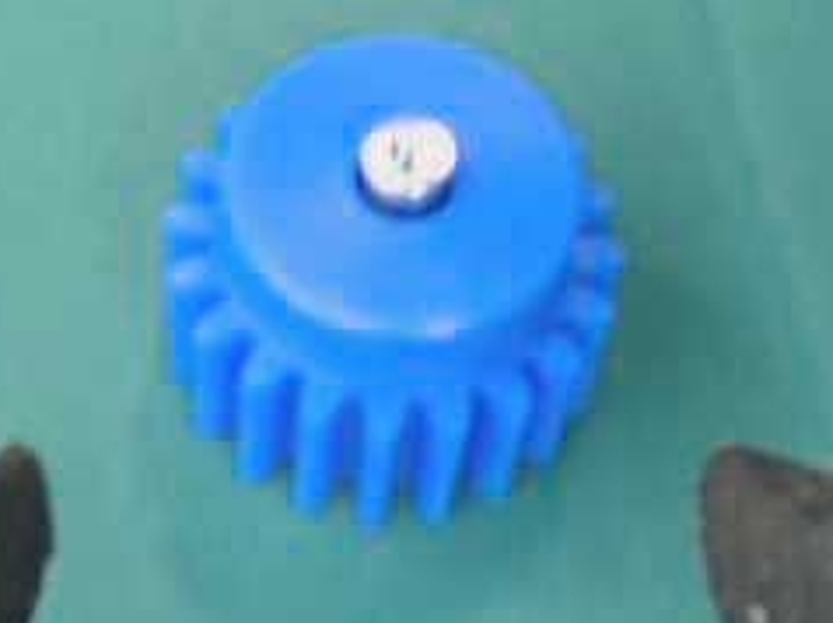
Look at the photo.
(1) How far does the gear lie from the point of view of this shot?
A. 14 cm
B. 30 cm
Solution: B
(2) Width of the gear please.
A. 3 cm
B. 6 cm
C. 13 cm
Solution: B
